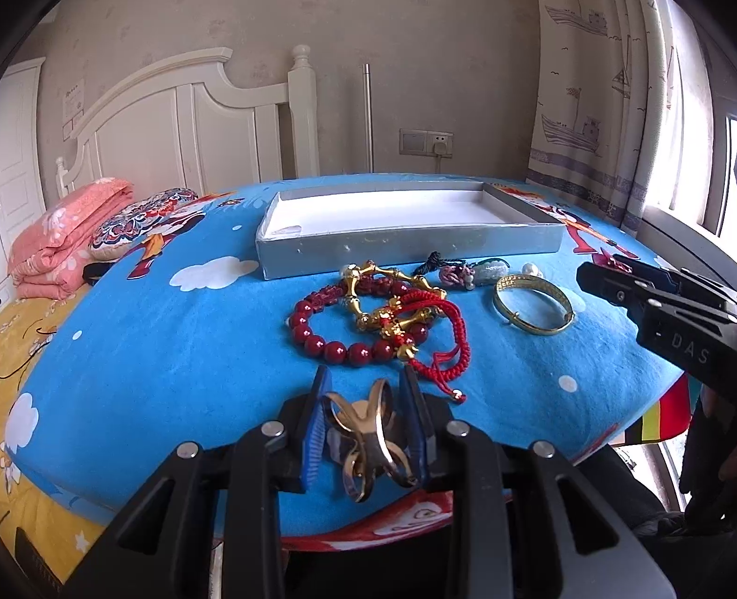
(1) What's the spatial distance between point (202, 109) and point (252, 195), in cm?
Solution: 65.7 cm
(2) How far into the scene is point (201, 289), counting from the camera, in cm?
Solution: 20.4 cm
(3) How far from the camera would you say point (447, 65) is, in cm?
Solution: 66.0 cm
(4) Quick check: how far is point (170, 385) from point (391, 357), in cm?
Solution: 12.2 cm
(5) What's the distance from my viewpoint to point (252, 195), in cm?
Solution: 43.9 cm
